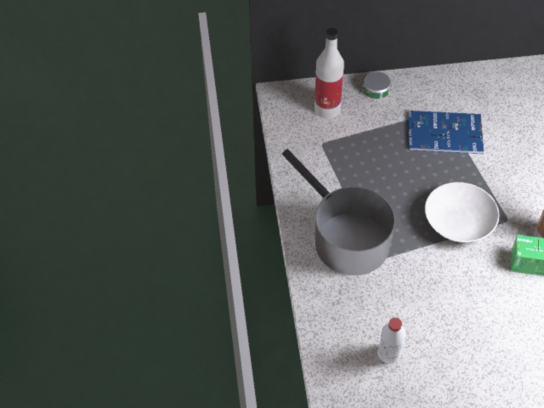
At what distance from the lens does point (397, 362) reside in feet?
7.114

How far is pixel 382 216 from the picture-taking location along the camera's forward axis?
92.98 inches

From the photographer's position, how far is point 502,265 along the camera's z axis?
232.7cm

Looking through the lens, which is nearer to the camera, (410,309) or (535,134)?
(410,309)

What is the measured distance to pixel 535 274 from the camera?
2308 millimetres

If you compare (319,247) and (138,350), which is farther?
(138,350)

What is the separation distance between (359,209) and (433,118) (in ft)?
1.322

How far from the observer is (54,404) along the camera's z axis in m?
2.776

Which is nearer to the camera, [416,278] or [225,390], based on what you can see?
[416,278]

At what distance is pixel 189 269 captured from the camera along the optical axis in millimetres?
3060

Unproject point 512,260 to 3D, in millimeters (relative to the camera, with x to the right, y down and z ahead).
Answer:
(611, 144, 2318)

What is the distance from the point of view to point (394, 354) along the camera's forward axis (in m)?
2.132

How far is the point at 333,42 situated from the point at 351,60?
0.279 meters

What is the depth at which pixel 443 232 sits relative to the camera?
2.373 metres

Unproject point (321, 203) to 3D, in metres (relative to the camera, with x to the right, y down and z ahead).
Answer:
(0.126, -0.001, 2.312)

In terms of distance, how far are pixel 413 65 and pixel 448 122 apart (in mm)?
245

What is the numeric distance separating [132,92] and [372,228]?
1490 millimetres
